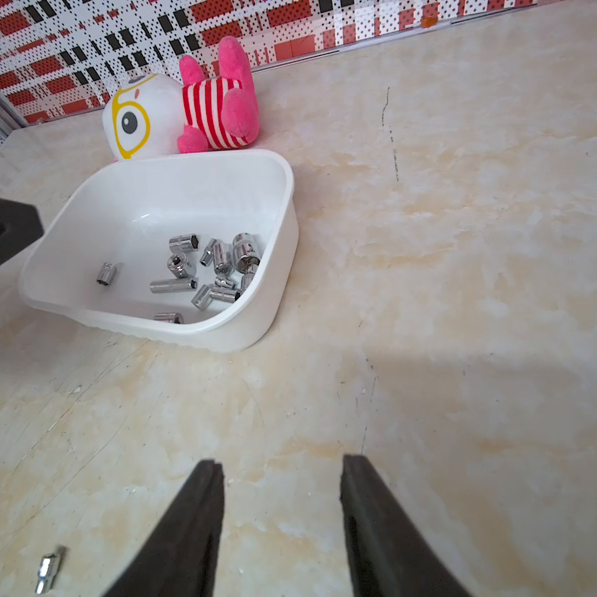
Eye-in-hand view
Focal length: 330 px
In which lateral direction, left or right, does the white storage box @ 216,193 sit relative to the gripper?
Going by the photo, left.
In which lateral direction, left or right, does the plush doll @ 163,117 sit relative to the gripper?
Going by the photo, left.
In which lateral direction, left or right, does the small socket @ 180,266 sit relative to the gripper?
Going by the photo, left.
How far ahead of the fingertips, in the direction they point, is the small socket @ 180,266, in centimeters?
About 23.3 centimeters, forward only.
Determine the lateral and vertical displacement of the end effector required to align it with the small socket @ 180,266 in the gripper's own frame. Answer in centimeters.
The gripper should go 9.4 centimeters left and 3.2 centimeters down.
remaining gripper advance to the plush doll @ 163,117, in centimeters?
About 35.8 centimeters, forward only.
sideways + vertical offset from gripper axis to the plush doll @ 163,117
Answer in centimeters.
Aligning the claw with the plush doll @ 163,117 in the end effector's frame takes 13.1 centimeters left and 8.6 centimeters up.
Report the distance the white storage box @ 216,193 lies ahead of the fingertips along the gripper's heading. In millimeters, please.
Around 280 millimeters to go.
